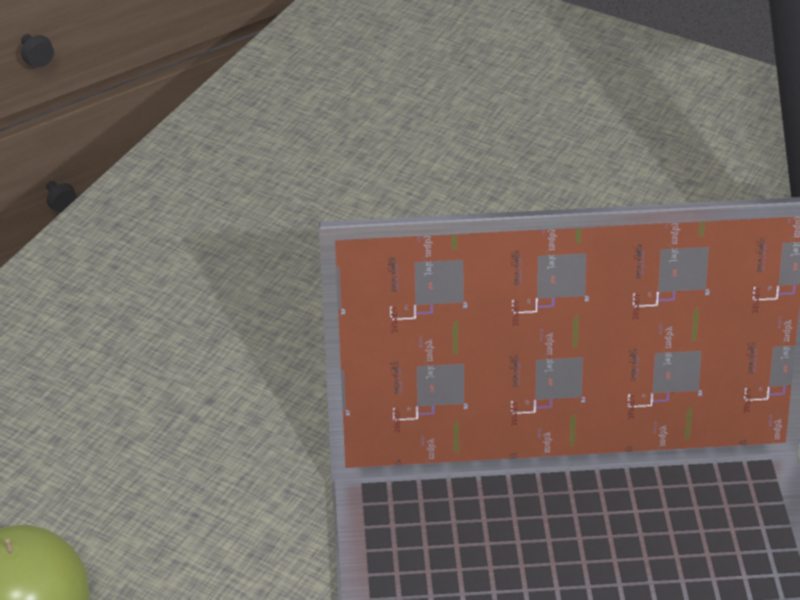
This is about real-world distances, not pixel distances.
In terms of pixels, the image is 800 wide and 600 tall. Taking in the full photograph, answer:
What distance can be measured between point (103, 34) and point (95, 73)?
3.8 cm

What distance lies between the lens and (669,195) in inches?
56.65

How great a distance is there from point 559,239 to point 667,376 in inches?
4.87

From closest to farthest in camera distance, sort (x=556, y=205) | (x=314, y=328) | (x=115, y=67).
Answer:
1. (x=314, y=328)
2. (x=556, y=205)
3. (x=115, y=67)

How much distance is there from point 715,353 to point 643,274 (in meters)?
0.076

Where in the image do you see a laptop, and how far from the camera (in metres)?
(566, 403), 1.194 metres

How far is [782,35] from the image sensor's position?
1189mm

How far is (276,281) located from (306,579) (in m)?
0.276

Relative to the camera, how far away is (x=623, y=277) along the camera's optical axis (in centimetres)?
114.9

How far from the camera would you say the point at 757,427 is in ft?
3.979

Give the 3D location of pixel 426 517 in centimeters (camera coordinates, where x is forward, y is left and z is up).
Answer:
(118.7, -1.6, -13.5)

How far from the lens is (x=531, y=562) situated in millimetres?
1159

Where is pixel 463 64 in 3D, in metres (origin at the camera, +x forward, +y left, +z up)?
(1.566, -0.052, 0.193)

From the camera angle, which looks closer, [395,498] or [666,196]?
[395,498]

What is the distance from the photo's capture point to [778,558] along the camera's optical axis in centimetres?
116.0

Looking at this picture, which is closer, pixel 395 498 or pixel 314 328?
pixel 395 498

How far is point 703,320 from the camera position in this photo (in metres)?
1.168

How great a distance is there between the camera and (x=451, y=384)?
46.47 inches
